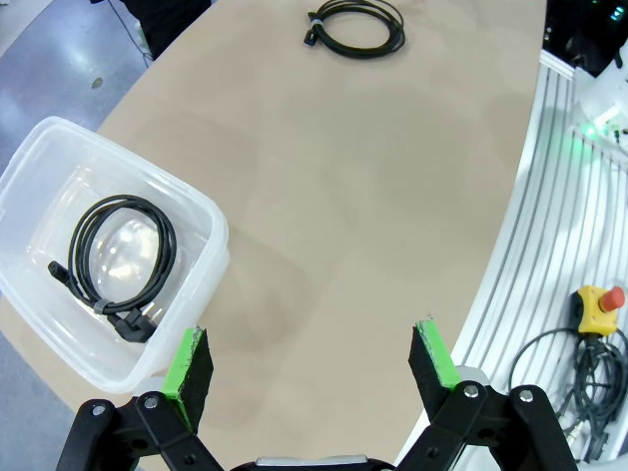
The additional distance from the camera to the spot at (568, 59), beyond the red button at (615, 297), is one hundred ten centimetres.
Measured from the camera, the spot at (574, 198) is sixty centimetres away.
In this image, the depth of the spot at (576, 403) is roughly forty-five centimetres.
